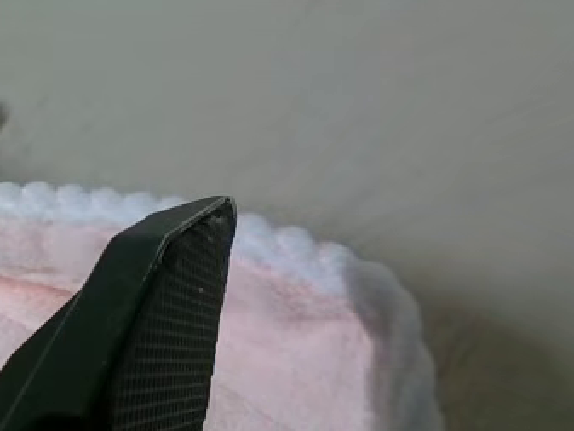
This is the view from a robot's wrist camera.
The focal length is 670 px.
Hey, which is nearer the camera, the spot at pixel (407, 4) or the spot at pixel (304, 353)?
The spot at pixel (304, 353).
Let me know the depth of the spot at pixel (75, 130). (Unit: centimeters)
23.9 cm.
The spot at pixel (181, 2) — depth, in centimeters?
26.9 cm.
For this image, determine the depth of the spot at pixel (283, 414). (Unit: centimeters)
14.1 cm.
